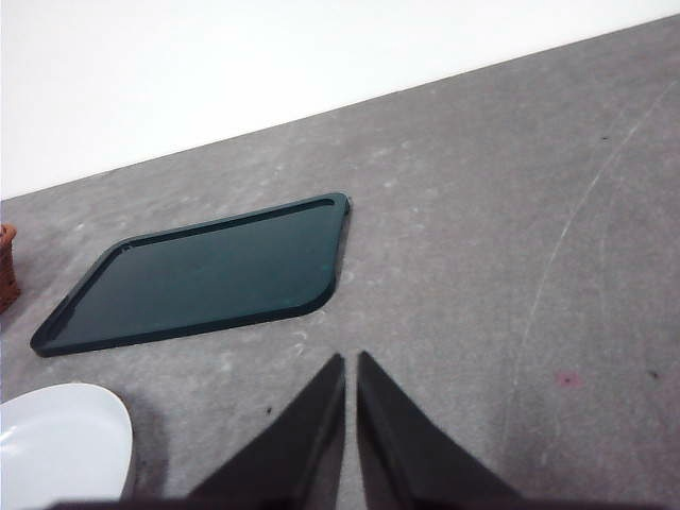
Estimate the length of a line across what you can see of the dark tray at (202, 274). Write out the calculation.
Physical size ≈ 27.0 cm
Edge pixels: (51, 313), (343, 248)
Size in pixels = √((343 − 51)² + (313 − 248)²) = 299 px
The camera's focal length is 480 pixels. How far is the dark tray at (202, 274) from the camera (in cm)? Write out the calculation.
Depth = focal length × physical size ÷ size in pixels = 480 × 27.0 ÷ 299 = 43.3 cm
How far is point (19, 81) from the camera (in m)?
0.713
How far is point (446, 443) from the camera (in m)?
0.080
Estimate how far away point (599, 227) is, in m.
0.313
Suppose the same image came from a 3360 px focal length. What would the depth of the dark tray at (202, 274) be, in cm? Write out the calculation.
Depth = focal length × physical size ÷ size in pixels = 3360 × 27.0 ÷ 299 = 303.4 cm
